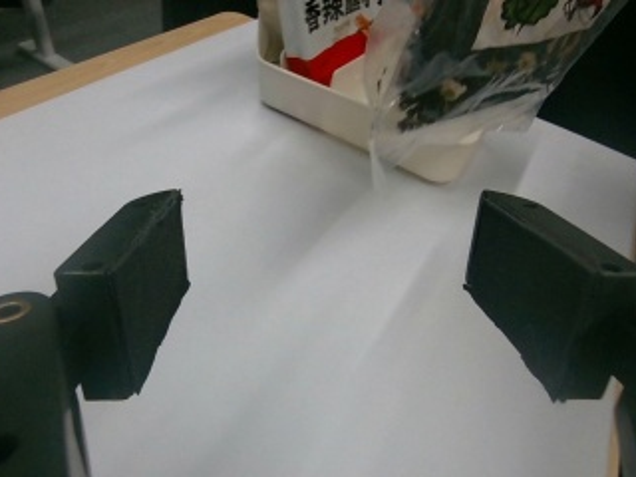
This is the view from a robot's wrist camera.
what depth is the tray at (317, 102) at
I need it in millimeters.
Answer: Close to 397 mm.
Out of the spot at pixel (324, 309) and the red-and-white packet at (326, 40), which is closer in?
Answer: Looks like the spot at pixel (324, 309).
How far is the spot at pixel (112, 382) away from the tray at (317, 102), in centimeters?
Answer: Looks like 35.6 cm.
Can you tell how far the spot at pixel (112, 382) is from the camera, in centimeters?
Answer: Its depth is about 7.6 cm.
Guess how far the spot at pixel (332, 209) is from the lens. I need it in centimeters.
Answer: That's 35.3 cm.
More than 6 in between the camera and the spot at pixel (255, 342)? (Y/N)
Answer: Y
